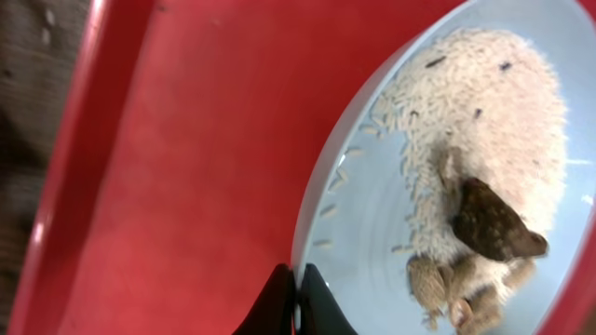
In this picture, how far from the camera is the spot at pixel (238, 274)? Measure in meters. Number only.
0.151
Would you say the spot at pixel (82, 201) lies more than 0.2 meters from where the camera is? (yes/no)
No.
What distance separates the spot at pixel (35, 264) from the camera? Measure in meters. Number only.
0.120
